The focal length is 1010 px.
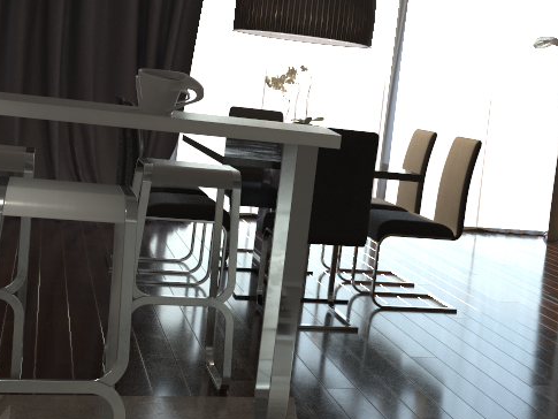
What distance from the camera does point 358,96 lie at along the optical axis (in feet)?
29.1

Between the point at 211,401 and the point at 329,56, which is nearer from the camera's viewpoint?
the point at 211,401

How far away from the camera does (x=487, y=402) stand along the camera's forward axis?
13.0 ft

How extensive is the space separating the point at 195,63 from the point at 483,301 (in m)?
3.48

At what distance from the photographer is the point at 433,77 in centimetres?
906

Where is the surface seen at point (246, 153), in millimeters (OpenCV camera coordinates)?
(-165, -295, 5384)

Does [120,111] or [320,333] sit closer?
[120,111]

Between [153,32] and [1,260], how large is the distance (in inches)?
109

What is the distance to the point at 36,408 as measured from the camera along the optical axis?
11.5ft

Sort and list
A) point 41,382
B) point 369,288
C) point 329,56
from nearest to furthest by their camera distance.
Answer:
point 41,382, point 369,288, point 329,56

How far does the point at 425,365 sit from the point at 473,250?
3855 millimetres

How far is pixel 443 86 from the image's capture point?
9116 millimetres

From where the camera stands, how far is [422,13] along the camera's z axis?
8.90 meters

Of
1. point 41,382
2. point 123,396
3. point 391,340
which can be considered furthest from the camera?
point 391,340

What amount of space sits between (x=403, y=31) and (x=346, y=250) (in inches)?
96.1

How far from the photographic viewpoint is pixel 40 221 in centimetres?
743

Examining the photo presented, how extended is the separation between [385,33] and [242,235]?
7.82 ft

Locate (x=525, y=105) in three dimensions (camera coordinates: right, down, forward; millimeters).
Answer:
(2322, -975, 9355)

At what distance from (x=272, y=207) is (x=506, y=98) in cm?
405

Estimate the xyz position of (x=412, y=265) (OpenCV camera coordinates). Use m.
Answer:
(0.93, 0.39, 7.11)

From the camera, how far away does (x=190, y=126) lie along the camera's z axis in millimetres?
2957

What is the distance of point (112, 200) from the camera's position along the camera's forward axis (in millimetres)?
2656

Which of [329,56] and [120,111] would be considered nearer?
[120,111]
